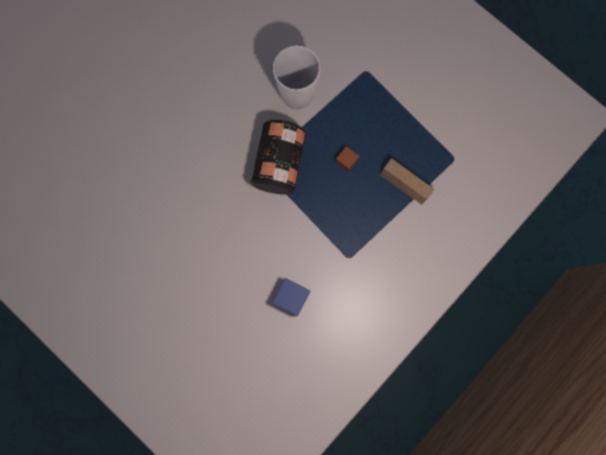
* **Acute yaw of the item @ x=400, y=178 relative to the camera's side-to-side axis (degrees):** 37
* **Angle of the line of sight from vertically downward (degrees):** 9
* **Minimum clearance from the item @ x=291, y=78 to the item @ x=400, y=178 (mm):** 169
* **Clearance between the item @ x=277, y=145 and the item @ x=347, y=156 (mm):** 59
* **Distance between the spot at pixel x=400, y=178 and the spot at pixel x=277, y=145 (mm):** 209
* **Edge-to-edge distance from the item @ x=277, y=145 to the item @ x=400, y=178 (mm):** 139
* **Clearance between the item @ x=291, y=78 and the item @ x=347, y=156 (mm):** 100
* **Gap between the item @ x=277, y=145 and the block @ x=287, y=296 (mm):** 141
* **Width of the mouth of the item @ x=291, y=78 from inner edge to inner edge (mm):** 71
